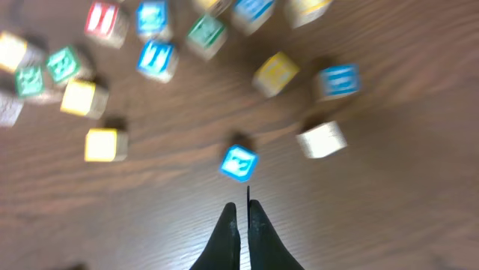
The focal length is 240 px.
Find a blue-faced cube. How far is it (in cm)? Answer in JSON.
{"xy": [159, 57], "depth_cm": 26.0}
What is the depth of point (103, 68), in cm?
29.0
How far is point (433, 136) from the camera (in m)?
0.292
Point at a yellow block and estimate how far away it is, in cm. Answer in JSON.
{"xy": [78, 94], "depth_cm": 25.6}
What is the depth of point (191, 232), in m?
0.279
